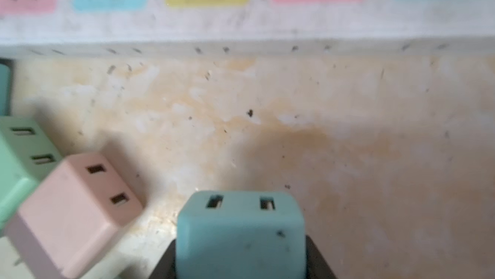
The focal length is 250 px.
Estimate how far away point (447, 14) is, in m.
0.087
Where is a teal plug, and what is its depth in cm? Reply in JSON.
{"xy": [239, 232], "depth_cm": 6.7}
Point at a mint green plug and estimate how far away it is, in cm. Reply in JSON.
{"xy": [9, 156], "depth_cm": 11.6}
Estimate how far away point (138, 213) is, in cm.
12.5
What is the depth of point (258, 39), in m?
0.097
